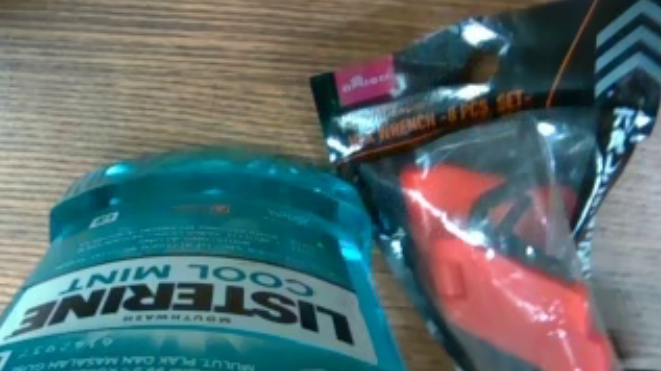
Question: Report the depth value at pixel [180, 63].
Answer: roughly 0.176 metres

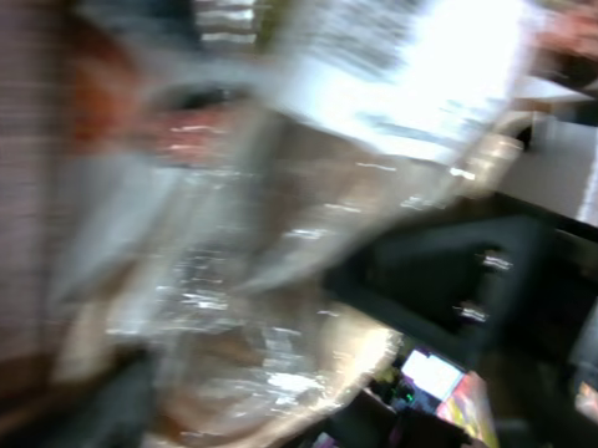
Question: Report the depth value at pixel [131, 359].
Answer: roughly 0.090 metres

